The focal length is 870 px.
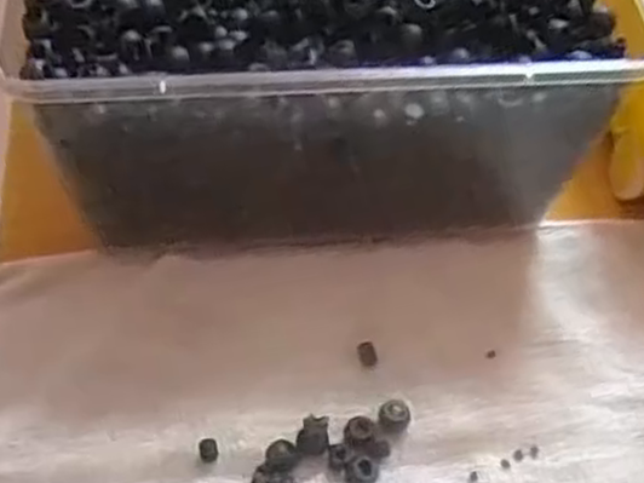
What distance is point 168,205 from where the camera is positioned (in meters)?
0.456

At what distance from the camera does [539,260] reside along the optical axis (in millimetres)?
493

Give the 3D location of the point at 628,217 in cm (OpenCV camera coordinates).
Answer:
(18.5, -1.4, 53.2)

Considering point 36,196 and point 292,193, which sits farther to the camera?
point 36,196

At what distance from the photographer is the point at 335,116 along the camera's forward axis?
1.338ft

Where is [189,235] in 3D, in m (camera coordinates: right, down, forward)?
(-0.072, -0.003, 0.476)

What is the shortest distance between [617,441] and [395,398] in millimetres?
112

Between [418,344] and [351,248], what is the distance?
0.069m

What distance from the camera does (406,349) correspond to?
1.486 ft

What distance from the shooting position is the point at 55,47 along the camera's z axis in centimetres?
40.3

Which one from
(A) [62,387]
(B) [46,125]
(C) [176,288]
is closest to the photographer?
(B) [46,125]

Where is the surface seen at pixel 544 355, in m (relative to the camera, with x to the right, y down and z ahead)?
(0.117, 0.060, 0.457)

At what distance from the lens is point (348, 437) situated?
0.416 m

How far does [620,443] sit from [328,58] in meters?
0.238

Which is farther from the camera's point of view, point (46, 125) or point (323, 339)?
point (323, 339)

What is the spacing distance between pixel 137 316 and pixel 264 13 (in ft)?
0.558

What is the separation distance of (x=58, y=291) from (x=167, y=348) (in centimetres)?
7.0

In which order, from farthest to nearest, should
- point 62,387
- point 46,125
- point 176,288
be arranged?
1. point 176,288
2. point 62,387
3. point 46,125

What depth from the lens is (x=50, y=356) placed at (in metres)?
0.444

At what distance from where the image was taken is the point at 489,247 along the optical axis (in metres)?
0.494

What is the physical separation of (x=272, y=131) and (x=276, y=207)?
0.202ft

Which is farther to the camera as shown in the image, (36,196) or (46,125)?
(36,196)

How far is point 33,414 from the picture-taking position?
1.384 ft
